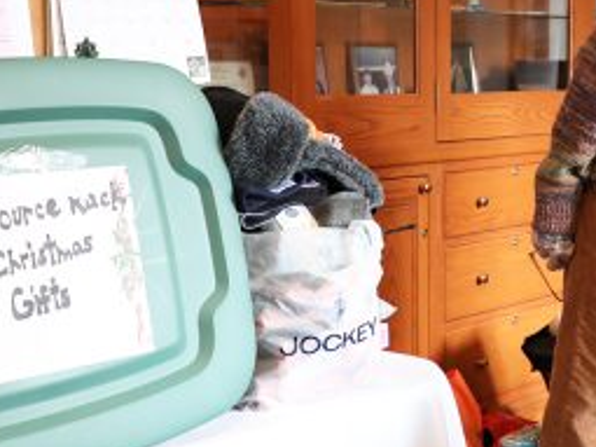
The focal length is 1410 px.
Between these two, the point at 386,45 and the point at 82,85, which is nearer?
the point at 82,85

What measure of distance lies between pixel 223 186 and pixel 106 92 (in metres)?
0.12

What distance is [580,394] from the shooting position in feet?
6.86

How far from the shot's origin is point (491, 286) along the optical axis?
3319mm

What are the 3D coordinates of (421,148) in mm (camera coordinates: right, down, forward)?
(274, -165, 3114)

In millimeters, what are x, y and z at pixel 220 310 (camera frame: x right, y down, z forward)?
(-58, 67, 1095)

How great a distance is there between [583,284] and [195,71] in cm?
70

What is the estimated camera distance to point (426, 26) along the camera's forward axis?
10.3ft

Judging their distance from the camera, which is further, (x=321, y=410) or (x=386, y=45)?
(x=386, y=45)

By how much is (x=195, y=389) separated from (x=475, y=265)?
2255 mm

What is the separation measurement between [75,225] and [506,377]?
8.09ft

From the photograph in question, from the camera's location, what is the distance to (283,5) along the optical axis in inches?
108

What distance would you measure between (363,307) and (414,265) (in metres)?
1.88

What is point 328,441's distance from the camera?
45.9 inches

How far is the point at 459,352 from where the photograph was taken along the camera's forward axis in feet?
10.6

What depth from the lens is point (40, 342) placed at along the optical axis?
98 cm

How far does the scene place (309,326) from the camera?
118cm

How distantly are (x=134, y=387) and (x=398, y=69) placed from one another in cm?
214

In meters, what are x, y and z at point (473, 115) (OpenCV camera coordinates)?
(0.41, -0.25, 3.26)

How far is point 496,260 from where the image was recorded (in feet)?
10.9
